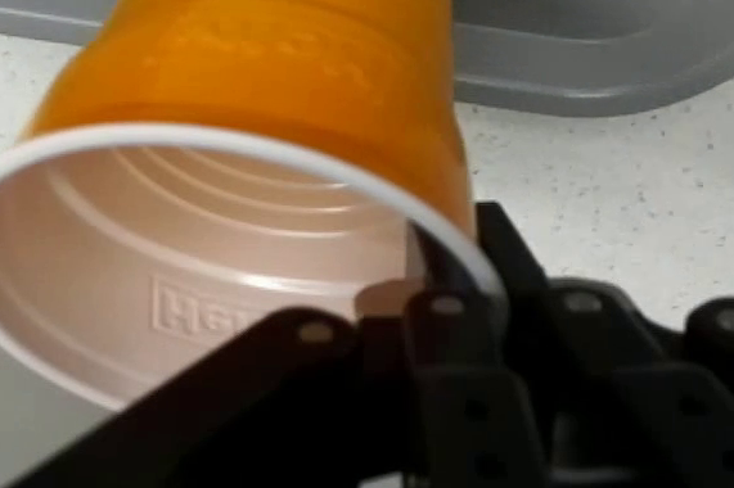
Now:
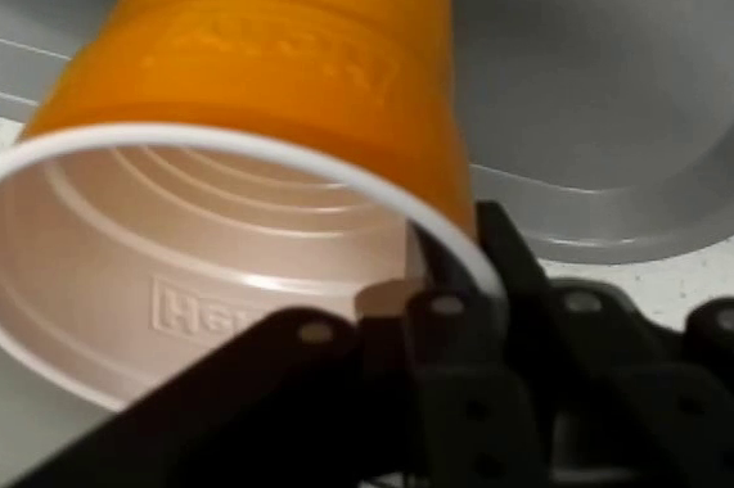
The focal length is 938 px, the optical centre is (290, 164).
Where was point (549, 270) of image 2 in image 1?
[582, 139]
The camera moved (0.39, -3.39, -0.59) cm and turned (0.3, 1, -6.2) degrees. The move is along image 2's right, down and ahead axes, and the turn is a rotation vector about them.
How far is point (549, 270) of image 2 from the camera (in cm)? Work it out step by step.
Same point in image 1: (582, 139)
Lens distortion: small
With the camera's turn undone = (582, 139) rotated by (-0.3, -1, 6.2) degrees = (565, 175)
Disparity in y = 175 - 270 = -95 px
Pixels from centre = 175 - 164 = 11 px
Depth = (focal length · move down - pixels from centre · move ahead) / disparity = (938 · (-3.39) - 11 · (-0.59)) / (-95) = (-3179.82 - (-6.49)) / (-95) = -3173.33 / (-95) = 33.4 cm
